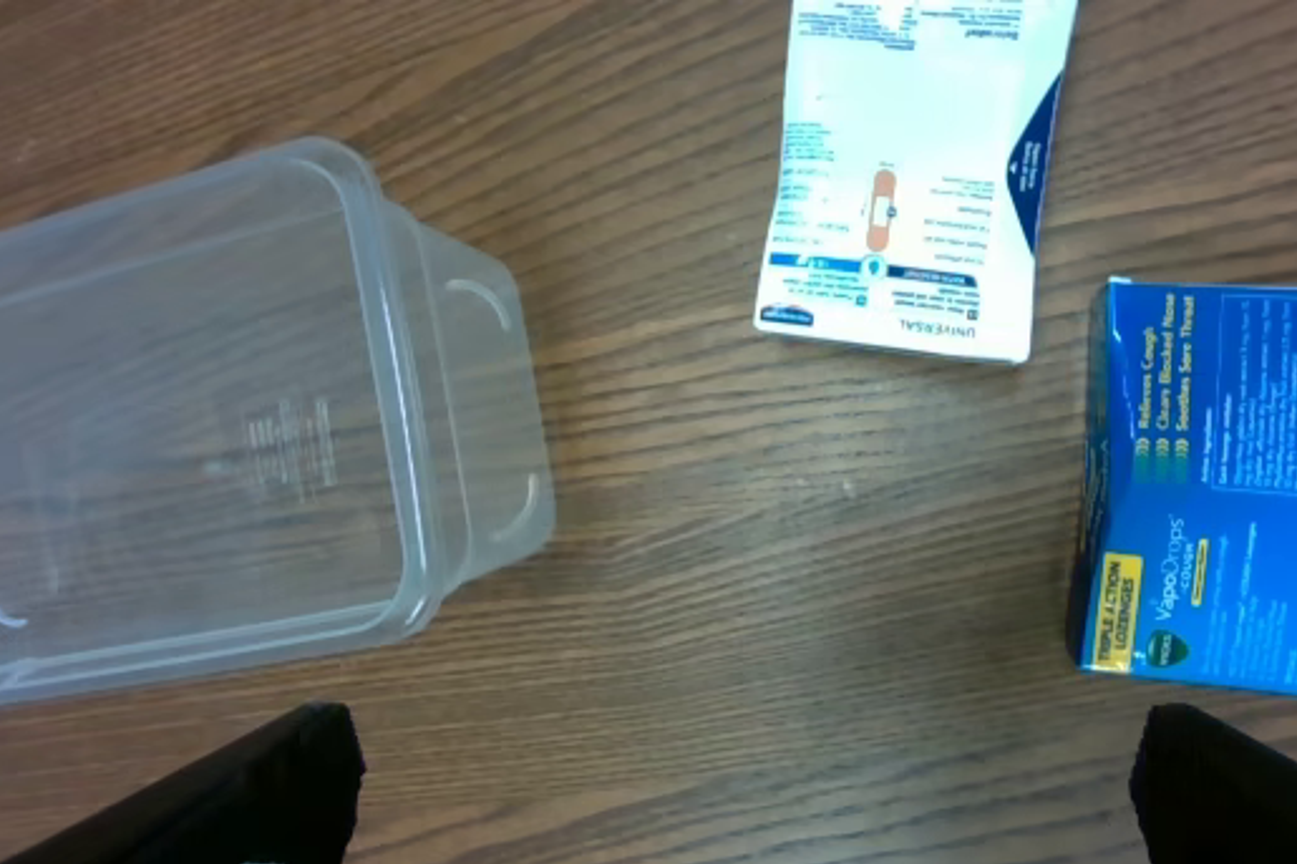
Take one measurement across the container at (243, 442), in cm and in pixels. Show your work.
True size ≈ 13.3 cm
Edges: (178, 180), (255, 662)
Size in the image = √((255 - 178)² + (662 - 180)²) = 488 px
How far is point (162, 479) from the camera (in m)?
0.345
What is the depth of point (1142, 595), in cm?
22.6
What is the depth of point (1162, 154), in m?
0.253
